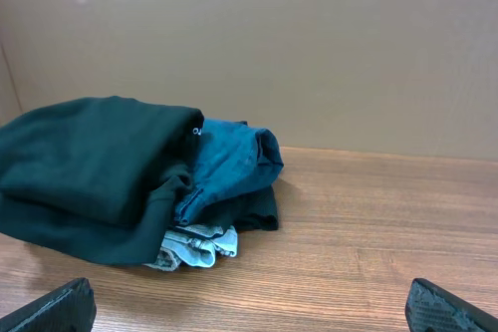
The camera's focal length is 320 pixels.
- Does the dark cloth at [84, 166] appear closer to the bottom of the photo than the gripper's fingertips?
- no
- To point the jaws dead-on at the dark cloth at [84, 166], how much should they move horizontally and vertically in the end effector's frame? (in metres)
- left by 0.151 m, then down by 0.043 m
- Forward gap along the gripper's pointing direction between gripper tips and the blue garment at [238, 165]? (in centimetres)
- 26.4 cm
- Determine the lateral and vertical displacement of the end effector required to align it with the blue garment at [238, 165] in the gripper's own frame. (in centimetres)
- left by 1.7 cm, then down by 7.3 cm
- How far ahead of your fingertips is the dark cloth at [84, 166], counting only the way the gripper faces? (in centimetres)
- 19.3 cm
